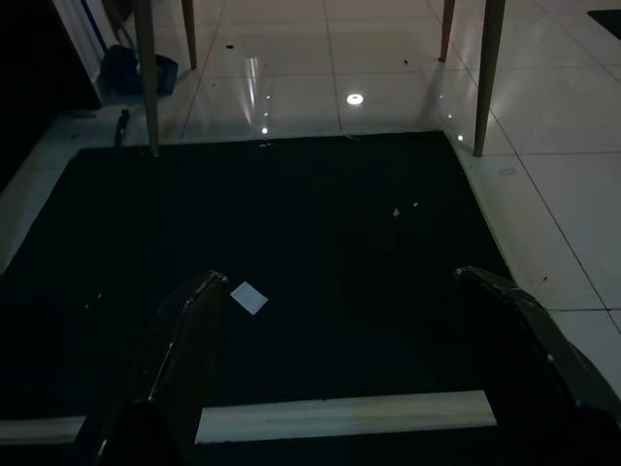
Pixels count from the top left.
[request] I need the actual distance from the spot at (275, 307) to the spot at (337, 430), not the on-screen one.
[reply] ~289mm.
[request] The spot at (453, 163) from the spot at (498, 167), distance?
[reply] ~131mm.
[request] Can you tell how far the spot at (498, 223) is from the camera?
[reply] ~1062mm.
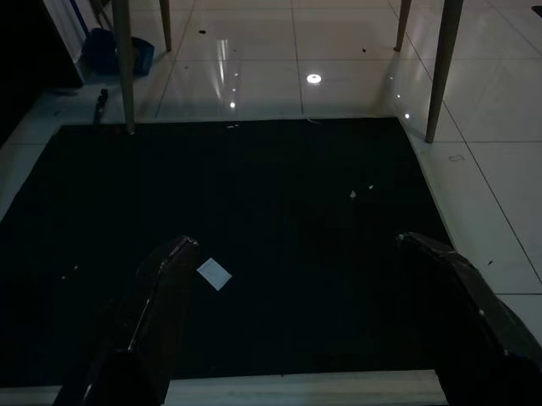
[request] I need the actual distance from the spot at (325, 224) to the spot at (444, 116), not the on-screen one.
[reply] ~672mm.
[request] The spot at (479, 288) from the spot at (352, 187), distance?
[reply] ~994mm.
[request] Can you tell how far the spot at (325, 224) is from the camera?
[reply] ~962mm.
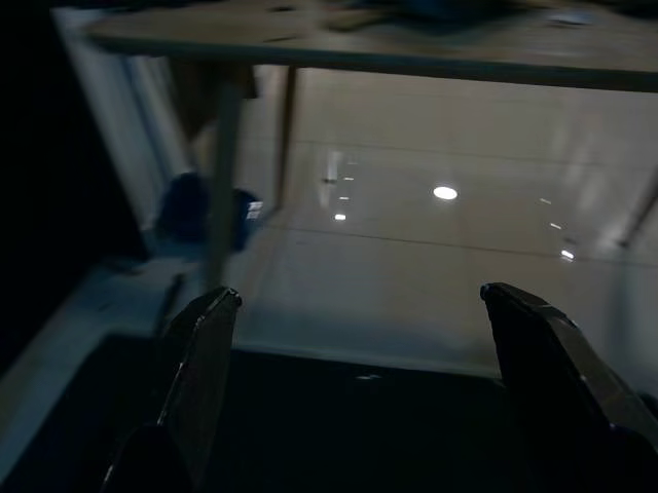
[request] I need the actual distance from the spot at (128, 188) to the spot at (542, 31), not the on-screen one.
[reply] ~917mm.
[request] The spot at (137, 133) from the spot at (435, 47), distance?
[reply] ~841mm.
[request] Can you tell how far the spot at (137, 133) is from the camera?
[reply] ~1030mm.
